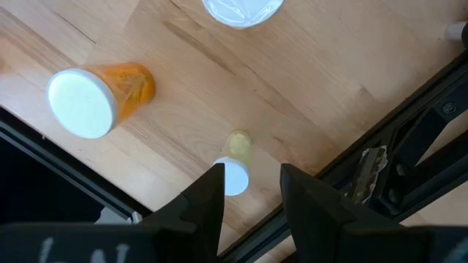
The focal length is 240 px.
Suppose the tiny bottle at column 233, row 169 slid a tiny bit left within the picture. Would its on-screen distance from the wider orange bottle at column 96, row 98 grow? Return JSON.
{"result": "no"}
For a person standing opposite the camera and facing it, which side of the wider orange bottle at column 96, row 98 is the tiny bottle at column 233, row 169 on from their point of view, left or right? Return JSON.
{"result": "left"}
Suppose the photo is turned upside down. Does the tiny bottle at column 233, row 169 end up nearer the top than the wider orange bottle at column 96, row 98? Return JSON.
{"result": "yes"}
